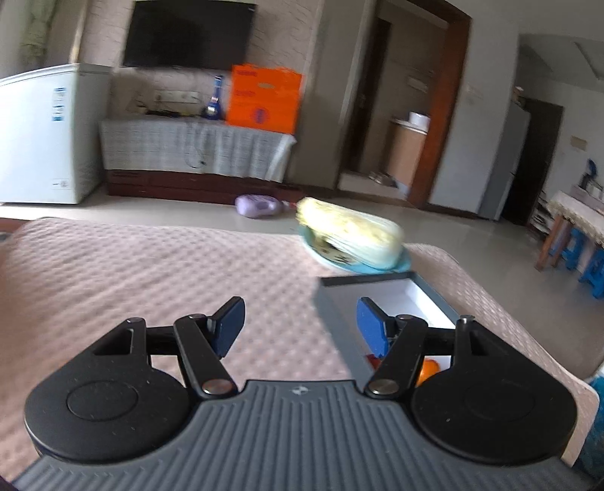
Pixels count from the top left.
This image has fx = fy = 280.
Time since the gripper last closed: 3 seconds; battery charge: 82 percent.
Input: Camera distance of the spot at pixel (83, 201)? [feet]
Output: 4.6 feet
Input: Roughly how far is the orange box near (264, 99) from the spot at pixel (498, 164) in the actual scene? [feet]
Output: 8.9 feet
Input: Give me the depth of the spot at pixel (498, 164). [feet]
Output: 8.5 feet
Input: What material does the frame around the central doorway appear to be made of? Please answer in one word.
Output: Wood
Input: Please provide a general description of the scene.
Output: The photo shows an indoor living area, with a black two-fingered gripper with blue tips in the foreground. In front of it, a cloth-covered surface holds an open box and a plate with a leafy vegetable. In the background there are a television on the wall, a white appliance, a low cabinet with a bright orange bag or box on it, and a doorway.
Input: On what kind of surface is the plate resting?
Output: The plate is resting on a surface covered with a pale, pinkish-beige quilted cloth.
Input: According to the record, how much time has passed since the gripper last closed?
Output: 3 seconds
